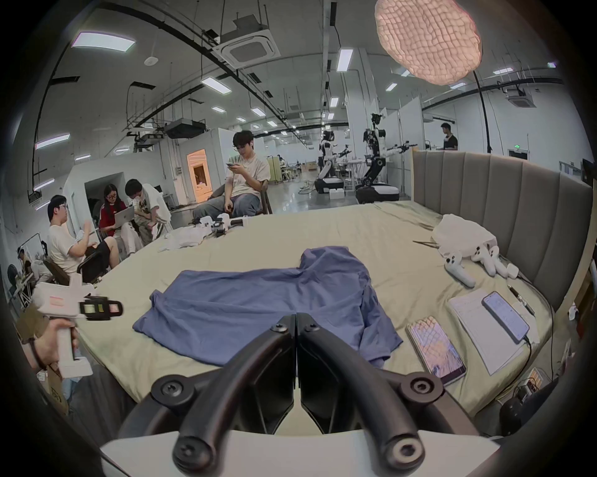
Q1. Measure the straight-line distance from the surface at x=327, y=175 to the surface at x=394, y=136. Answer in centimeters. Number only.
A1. 189.5

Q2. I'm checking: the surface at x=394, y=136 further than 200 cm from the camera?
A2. yes

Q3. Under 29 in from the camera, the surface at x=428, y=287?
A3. yes

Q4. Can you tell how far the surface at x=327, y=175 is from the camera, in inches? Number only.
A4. 166.7

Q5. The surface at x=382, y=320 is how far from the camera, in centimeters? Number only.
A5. 29.5

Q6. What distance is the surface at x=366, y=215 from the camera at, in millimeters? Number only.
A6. 922

